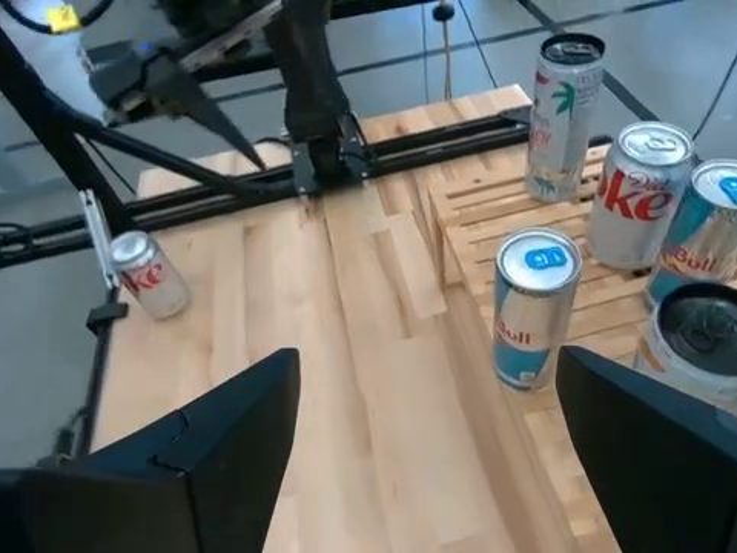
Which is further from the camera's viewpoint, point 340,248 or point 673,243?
point 340,248

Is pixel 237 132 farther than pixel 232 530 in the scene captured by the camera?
Yes

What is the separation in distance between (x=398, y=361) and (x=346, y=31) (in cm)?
308.2

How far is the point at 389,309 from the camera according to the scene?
677 millimetres

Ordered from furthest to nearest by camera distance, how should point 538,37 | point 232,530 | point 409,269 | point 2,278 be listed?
1. point 538,37
2. point 2,278
3. point 409,269
4. point 232,530

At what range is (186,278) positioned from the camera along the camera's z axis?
2.545ft

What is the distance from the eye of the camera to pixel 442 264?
0.647 m

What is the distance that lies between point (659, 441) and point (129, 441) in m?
0.074

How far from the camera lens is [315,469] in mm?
550

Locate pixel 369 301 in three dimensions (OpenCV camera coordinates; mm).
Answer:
(2, 35, 692)

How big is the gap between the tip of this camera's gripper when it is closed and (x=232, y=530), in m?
0.053

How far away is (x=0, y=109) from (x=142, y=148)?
3236 mm

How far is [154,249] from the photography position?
2.183 ft

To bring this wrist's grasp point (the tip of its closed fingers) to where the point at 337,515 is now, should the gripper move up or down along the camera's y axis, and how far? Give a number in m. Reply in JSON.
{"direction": "down", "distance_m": 0.229}

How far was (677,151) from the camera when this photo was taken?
1.217ft

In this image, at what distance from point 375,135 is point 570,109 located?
0.544 metres

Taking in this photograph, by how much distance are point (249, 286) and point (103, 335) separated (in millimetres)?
216

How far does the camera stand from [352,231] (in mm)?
786

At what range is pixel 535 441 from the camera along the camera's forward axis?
369 millimetres

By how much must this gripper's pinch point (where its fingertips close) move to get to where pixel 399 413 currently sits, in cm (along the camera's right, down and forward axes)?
(2.3, 14.0, 46.8)

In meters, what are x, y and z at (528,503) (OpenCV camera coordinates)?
(0.163, 0.229, 0.493)

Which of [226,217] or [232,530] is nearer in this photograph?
[232,530]

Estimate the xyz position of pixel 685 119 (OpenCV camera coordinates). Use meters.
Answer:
(1.429, -0.708, 2.175)

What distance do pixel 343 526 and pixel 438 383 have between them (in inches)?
7.47

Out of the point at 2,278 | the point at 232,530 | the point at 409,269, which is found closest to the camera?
the point at 232,530

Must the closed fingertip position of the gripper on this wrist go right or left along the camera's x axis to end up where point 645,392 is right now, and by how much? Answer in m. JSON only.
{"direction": "right", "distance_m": 0.030}

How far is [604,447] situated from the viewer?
0.283 ft
